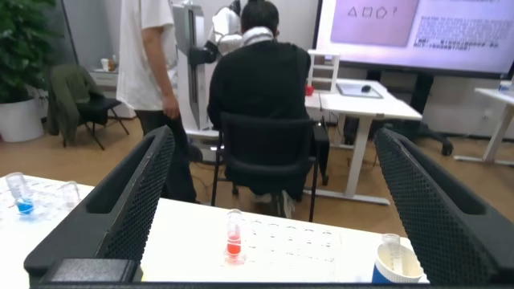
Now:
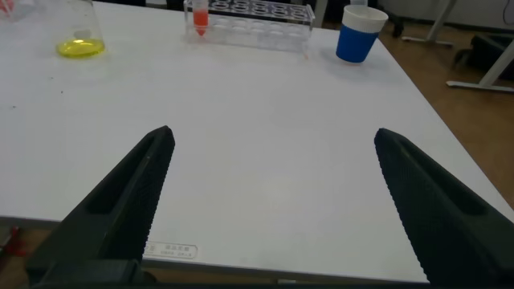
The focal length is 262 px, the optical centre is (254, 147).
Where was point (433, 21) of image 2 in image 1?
[487, 138]
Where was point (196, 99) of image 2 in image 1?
out of view
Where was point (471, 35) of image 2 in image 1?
out of view
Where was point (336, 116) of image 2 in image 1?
out of view
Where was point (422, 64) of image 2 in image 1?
[483, 189]
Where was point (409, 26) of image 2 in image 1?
[459, 142]
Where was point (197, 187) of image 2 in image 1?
out of view
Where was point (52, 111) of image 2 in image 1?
out of view
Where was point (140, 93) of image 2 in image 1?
out of view
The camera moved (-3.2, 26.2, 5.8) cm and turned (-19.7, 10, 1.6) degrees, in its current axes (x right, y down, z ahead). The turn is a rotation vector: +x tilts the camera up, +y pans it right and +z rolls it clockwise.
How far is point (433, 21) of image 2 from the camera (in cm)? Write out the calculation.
Same point in image 1: (487, 138)
Lens distortion: small
With the camera's turn undone = (487, 138) rotated by (19.7, -10, -1.6) degrees = (427, 44)
Parallax in y = 44 − 21 = 23 px
Pixels from centre = 44 − 147 = -103 px
Depth = (focal length × move down − pixels from centre × move ahead) / parallax = (262 × 26.2 − (-103) × 5.8) / 23 = (6864.4 − (-597.4)) / 23 = 7461.8 / 23 = 324.4 cm
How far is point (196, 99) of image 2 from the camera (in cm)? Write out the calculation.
Same point in image 1: out of view, so can't triangulate
Depth ≈ 37.6 cm
